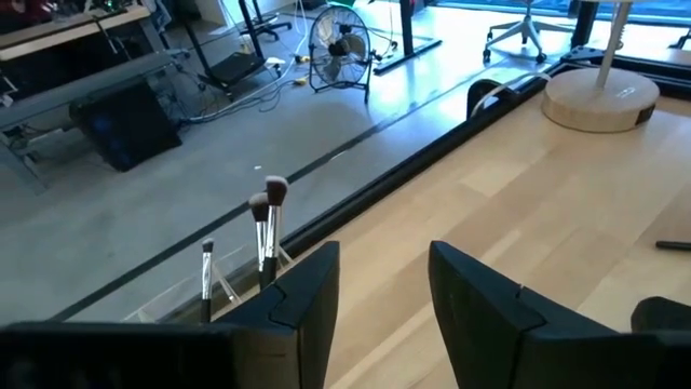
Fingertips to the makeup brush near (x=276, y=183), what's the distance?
8.4 inches

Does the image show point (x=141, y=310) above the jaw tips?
no

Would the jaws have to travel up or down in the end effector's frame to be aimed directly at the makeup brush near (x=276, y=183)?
down

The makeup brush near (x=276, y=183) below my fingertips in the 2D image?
no

